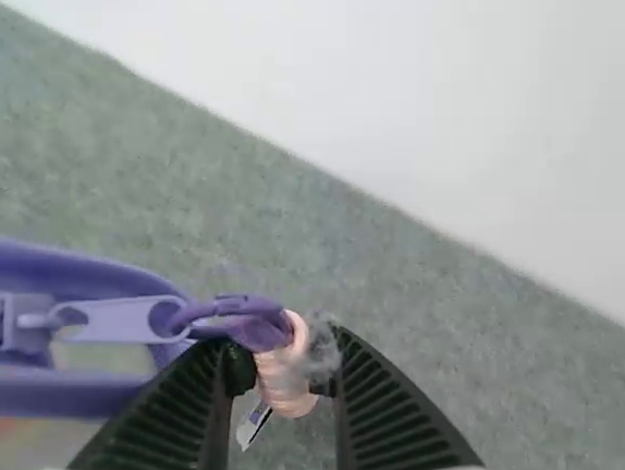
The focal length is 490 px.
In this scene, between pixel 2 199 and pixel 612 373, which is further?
pixel 612 373

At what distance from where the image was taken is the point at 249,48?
43.6cm

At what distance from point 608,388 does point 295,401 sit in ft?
1.26

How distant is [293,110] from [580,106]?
0.787ft

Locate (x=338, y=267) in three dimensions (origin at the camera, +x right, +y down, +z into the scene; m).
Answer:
(0.020, 0.026, 0.386)

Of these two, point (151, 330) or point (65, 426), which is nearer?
point (151, 330)

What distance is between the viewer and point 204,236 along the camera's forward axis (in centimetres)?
36.3

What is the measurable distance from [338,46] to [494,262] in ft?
0.78

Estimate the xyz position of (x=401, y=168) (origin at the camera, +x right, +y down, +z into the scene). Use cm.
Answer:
(8.4, -6.3, 46.2)

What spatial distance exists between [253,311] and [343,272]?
28.3 cm

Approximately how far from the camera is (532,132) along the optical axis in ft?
1.31

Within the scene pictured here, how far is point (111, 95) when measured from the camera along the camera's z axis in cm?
42.7

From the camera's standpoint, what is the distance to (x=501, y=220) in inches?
18.21

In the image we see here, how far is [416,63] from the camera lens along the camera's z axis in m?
0.40

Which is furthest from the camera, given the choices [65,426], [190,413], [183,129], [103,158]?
[183,129]

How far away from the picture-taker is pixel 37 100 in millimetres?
396

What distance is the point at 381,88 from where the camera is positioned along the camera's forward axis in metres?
0.42

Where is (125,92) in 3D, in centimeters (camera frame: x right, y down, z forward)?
(-16.3, -12.5, 43.6)

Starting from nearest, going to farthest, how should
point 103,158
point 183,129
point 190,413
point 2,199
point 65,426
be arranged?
point 190,413 → point 65,426 → point 2,199 → point 103,158 → point 183,129

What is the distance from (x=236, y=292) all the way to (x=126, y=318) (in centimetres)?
24.0

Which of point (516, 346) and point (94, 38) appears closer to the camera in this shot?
point (516, 346)

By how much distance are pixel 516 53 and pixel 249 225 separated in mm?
238

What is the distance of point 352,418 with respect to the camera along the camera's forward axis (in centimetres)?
9.2
